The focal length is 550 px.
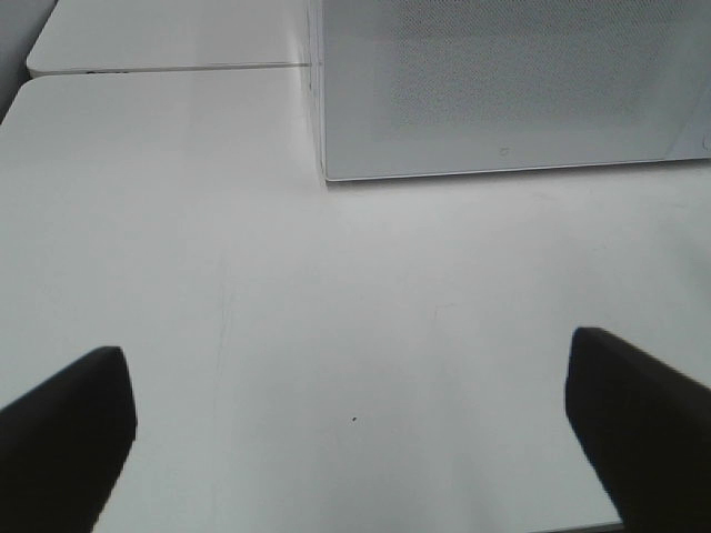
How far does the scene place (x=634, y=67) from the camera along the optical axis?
463 millimetres

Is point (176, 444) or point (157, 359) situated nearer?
point (176, 444)

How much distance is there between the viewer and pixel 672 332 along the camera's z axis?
419mm

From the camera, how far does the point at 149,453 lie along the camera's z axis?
35.0cm

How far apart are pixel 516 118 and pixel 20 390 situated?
1.445ft

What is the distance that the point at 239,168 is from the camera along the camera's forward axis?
0.545 meters

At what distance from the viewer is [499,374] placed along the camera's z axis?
1.285 ft

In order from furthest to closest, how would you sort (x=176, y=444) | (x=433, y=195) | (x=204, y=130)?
1. (x=204, y=130)
2. (x=433, y=195)
3. (x=176, y=444)

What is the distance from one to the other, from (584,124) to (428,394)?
0.291 m

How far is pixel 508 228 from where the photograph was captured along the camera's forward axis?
1.614ft

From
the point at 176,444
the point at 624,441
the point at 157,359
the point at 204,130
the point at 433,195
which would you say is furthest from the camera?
the point at 204,130

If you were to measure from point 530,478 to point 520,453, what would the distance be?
15 millimetres

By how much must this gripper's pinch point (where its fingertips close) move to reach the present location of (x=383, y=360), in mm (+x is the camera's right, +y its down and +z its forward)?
(22, 54, 277)

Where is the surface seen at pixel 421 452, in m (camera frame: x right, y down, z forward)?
(0.044, 0.135, 0.353)

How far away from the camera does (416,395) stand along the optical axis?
14.93 inches

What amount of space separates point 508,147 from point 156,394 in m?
0.363

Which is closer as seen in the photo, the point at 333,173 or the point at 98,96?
the point at 333,173

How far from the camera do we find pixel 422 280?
1.470 ft

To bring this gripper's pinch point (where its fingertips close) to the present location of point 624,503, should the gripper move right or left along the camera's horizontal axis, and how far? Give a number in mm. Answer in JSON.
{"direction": "right", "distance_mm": 50}

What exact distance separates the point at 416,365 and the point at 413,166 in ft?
0.649

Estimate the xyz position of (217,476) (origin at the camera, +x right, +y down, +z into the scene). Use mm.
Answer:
(-84, 145, 340)

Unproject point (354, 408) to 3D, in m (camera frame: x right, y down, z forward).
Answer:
(0.001, 0.112, 0.372)

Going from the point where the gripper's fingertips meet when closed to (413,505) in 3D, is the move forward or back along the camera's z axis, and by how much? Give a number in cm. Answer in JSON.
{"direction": "forward", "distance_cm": 21.0}

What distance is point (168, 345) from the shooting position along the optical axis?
404 mm

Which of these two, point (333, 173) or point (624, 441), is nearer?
point (624, 441)

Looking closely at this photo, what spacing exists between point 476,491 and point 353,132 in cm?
28.8

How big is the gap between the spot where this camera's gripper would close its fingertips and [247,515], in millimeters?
250
